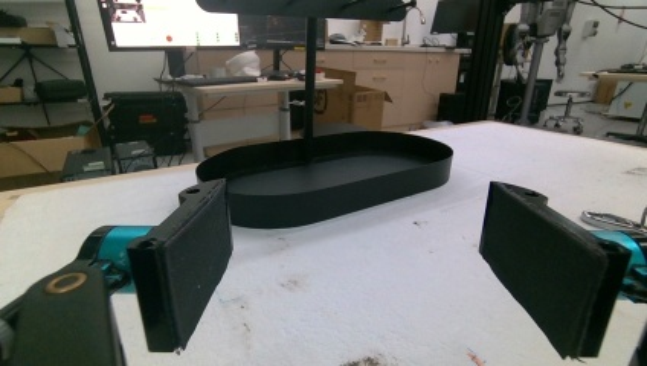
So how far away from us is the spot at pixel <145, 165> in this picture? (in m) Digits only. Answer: 1.515
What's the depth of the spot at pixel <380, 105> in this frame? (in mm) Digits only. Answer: 2385
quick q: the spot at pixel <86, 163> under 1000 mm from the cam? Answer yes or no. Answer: No
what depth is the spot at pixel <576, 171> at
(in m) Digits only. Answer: 0.417
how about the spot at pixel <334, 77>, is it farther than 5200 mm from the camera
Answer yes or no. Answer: No
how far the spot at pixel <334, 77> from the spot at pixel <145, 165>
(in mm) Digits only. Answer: 1316
